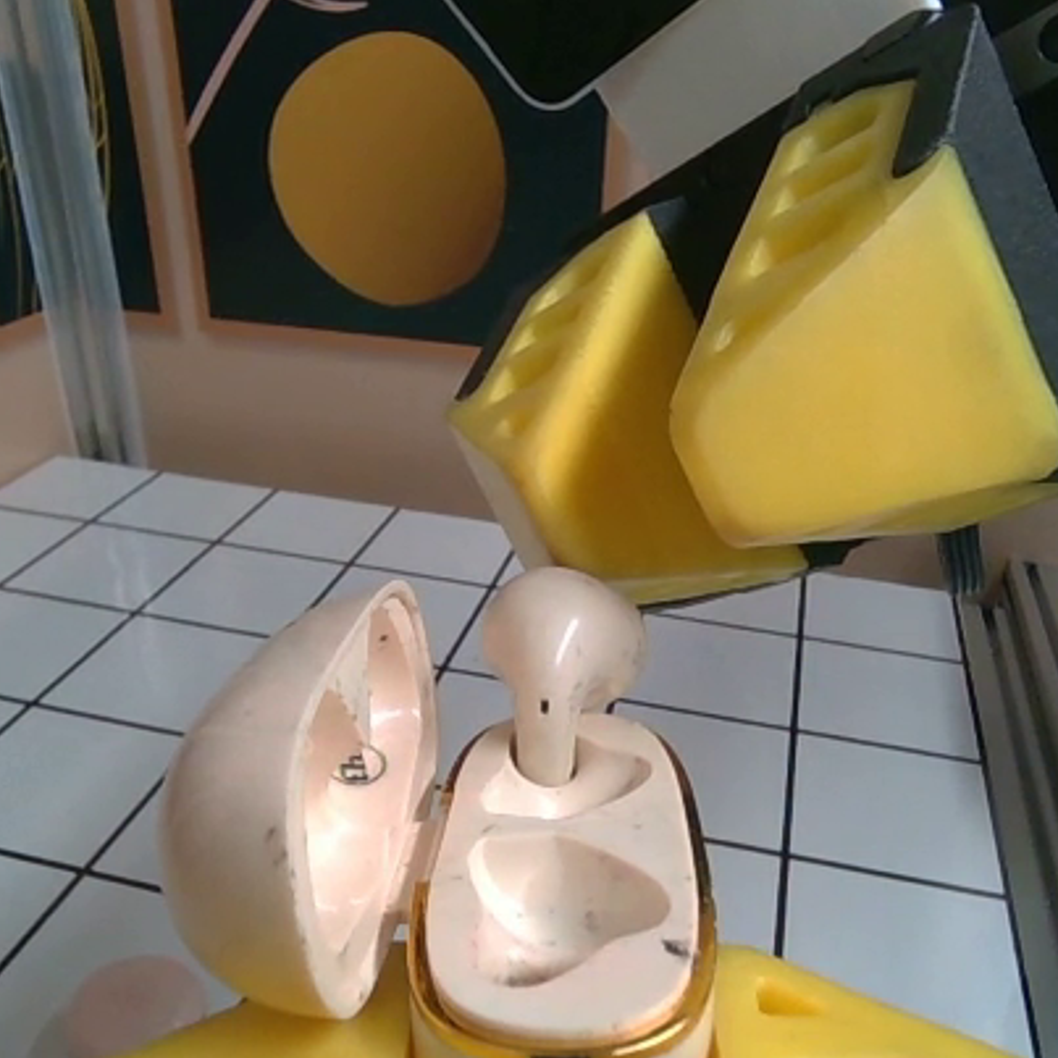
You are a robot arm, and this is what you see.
Prompt: Going by the picture alone, is the charging case at (555,907) up or down from the earbud at (560,634)? One word.
Response: down

Prompt: I'm trying to figure out the layout here. Is the lid at (303,775) on the left or the right of the charging case at (555,907) in the photo?
Response: left

Prompt: For a robot that picked up the lid at (303,775), which way would it carry it to reach the earbud at (560,634), left or right in the frame?
Response: right

